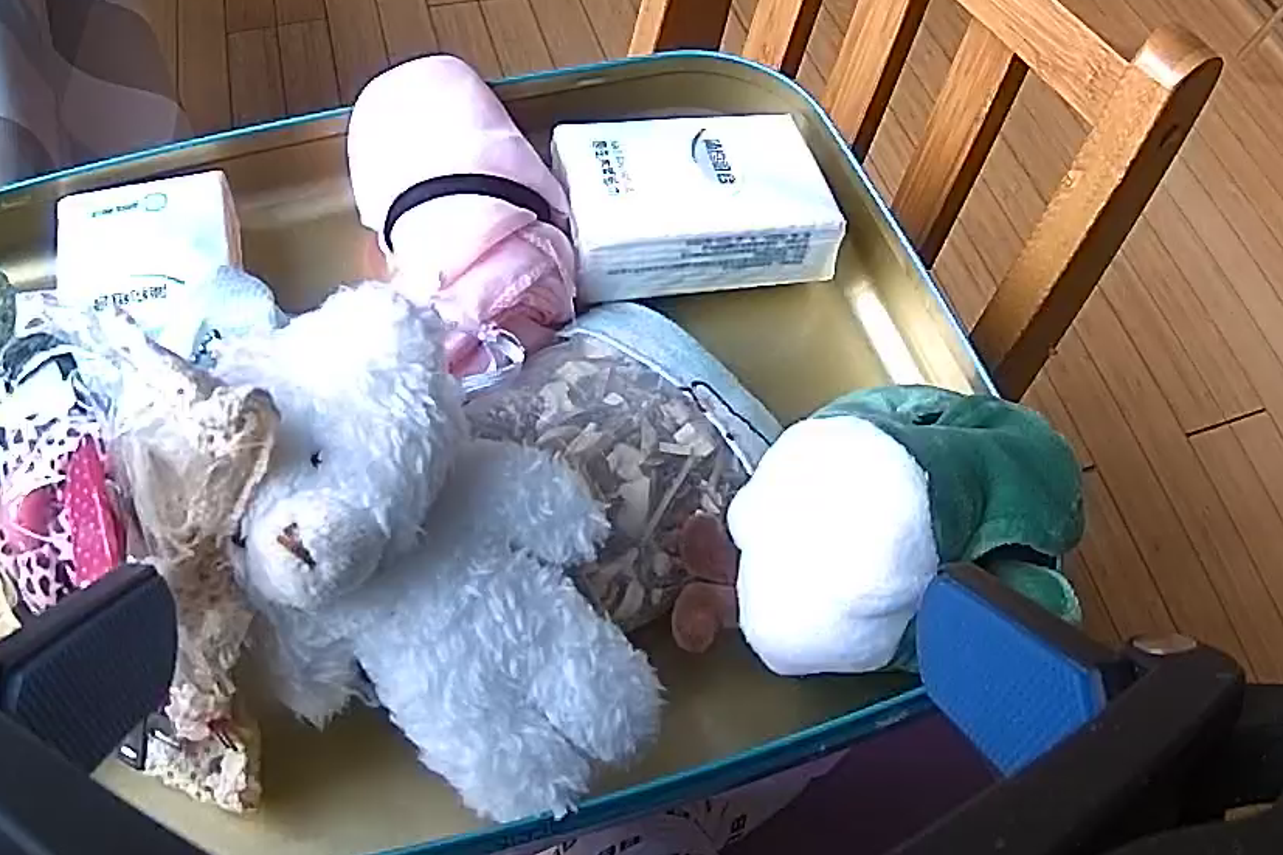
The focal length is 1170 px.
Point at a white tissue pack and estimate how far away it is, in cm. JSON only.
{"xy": [678, 204], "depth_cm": 30.4}
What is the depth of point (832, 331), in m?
0.32
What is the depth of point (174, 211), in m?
0.30
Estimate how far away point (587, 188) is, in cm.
30.8
